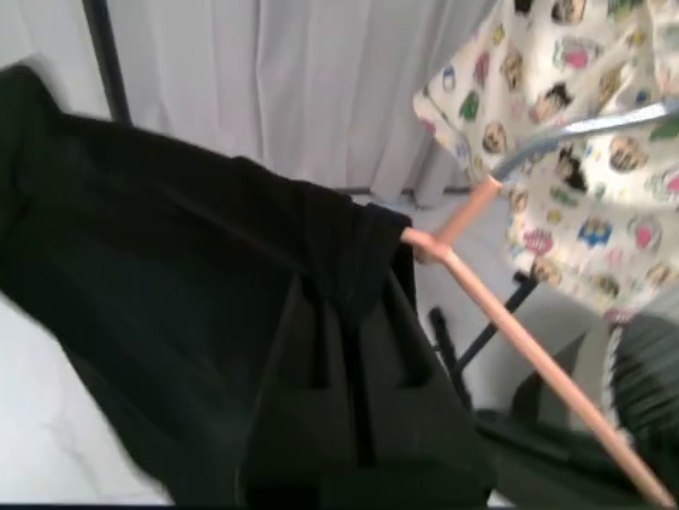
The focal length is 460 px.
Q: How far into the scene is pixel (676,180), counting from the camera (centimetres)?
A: 61.2
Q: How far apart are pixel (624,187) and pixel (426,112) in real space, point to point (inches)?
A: 12.3
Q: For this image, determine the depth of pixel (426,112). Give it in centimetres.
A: 79.1
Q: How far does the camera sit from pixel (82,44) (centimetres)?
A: 111.1
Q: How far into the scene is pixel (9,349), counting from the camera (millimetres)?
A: 1129
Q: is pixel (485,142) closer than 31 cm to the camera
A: No
